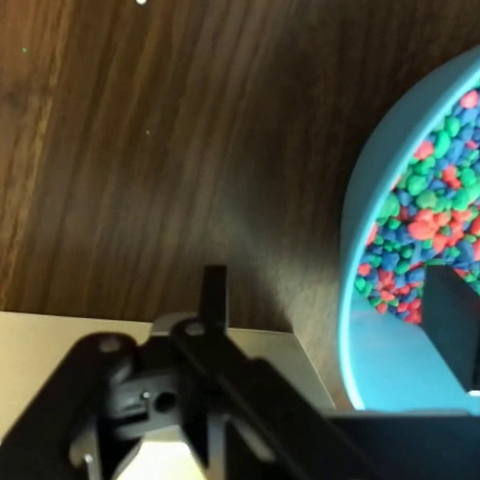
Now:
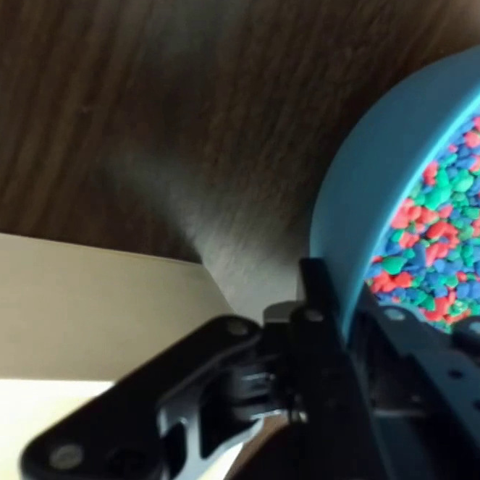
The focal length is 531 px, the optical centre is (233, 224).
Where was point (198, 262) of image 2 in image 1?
[289, 331]
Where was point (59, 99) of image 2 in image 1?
[165, 219]
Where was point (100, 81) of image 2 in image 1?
[194, 202]
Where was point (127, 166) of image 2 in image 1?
[221, 260]
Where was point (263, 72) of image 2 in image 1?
[325, 174]
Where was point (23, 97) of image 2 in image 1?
[139, 222]
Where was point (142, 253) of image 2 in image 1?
[241, 325]
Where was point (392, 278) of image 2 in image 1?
hidden
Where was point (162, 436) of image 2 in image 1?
on the gripper
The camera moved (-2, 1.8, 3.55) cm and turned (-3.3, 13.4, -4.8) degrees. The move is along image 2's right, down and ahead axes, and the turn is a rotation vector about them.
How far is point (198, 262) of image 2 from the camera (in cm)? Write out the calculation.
Match in image 1: (289, 331)
Lens distortion: small
Corrected for the turn = (289, 331) rotated by (3.3, -13.4, 4.8) degrees = (157, 299)
Shift in x = 157 - 198 = -41 px
Pixels from centre = 157 - 233 = -76 px
Depth = (focal length × move right - pixels from centre × move ahead) / shift = (531 × (-2) - (-76) × 3.55) / (-41) = (-1062 - (-269.8)) / (-41) = -792.2 / (-41) = 19.3 cm
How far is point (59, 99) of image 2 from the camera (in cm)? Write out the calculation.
Match in image 1: (165, 219)
Lens distortion: small
Corrected for the turn = (165, 219) rotated by (3.3, -13.4, 4.8) degrees = (34, 176)
Shift in y = 176 - 99 = 77 px
Pixels from centre = 176 - 224 = -48 px
Depth = (focal length × move down - pixels from centre × move ahead) / shift = (531 × 1.8 - (-48) × 3.55) / 77 = (955.8 - (-170.4)) / 77 = 1126.2 / 77 = 14.6 cm
